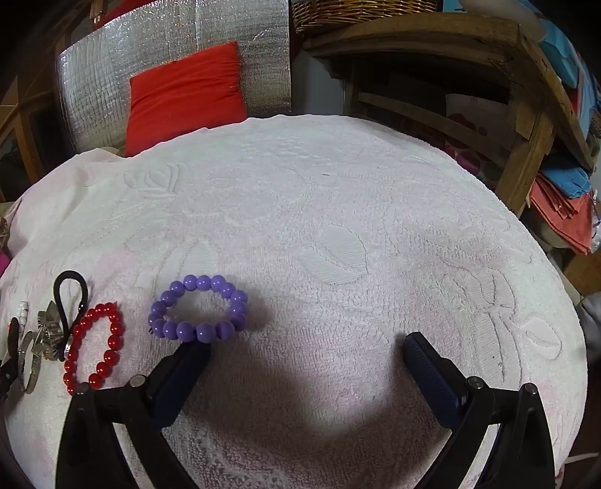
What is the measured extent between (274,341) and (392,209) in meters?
0.140

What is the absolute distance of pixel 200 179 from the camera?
22.0 cm

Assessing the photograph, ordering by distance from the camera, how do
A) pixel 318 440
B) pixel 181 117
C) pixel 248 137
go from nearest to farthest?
1. pixel 318 440
2. pixel 248 137
3. pixel 181 117

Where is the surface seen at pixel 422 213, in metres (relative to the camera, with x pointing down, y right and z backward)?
(-0.045, 0.102, -0.177)

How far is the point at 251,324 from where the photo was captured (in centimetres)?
11.3

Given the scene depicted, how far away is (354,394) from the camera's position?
0.088 m

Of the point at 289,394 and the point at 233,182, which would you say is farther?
the point at 233,182

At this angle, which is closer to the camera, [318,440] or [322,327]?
[318,440]

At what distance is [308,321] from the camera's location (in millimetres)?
114

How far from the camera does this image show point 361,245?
0.493 ft

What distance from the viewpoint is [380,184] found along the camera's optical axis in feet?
0.672

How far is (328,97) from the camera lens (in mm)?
781

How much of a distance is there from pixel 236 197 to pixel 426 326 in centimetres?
17.5

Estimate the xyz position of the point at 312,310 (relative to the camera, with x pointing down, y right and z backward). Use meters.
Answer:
(0.024, 0.005, -0.118)

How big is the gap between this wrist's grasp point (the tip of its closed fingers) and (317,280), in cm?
2.9

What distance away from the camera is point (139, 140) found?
0.484 meters

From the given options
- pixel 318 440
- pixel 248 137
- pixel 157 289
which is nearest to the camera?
pixel 318 440

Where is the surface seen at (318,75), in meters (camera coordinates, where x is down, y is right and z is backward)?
(-0.765, 0.059, -0.701)

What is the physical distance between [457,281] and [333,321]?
0.090 m

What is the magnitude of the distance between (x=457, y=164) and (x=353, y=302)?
1.016 feet

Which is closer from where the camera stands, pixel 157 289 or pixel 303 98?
pixel 157 289

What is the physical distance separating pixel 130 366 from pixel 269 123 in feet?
1.456

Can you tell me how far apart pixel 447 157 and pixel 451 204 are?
0.162 meters

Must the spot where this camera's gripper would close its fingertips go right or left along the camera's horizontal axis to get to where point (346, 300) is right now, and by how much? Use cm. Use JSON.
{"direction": "right", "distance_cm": 2.2}

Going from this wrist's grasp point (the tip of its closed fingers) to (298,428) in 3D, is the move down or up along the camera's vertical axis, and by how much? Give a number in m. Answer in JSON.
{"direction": "down", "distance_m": 0.032}

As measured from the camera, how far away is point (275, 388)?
91 millimetres

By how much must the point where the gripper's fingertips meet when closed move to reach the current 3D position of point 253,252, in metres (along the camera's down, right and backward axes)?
(-0.045, -0.034, -0.018)
